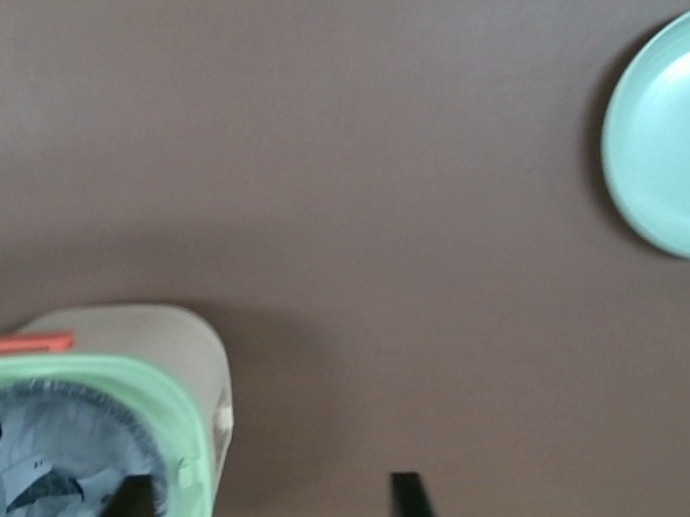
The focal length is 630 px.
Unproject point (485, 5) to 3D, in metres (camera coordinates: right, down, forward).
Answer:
(0.108, -0.196, 0.492)

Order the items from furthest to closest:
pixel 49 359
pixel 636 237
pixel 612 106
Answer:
pixel 636 237, pixel 612 106, pixel 49 359

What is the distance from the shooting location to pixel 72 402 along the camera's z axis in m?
0.364

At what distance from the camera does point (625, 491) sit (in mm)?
578

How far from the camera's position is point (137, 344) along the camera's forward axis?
0.410m

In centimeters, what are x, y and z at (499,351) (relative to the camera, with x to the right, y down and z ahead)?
(13.3, 8.1, 54.9)

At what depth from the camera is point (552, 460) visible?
1.873 ft

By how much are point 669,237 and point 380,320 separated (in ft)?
0.794

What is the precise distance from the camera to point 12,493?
370 millimetres

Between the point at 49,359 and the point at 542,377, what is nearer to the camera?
the point at 49,359

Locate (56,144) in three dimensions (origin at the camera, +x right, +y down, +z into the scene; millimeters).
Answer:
(-239, -95, 510)

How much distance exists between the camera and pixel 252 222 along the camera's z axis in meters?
0.524

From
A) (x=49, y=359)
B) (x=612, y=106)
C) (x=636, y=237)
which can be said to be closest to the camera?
(x=49, y=359)

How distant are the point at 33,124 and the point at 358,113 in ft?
0.876

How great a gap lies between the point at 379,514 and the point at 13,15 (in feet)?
1.746

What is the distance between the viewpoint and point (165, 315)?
493 mm

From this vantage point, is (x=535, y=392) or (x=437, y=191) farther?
(x=535, y=392)

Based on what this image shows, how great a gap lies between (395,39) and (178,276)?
0.864 ft

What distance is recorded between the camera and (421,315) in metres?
0.542

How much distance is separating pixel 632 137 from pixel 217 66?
332 mm

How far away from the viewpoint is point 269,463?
570 mm

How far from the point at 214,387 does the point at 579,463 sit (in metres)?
0.340
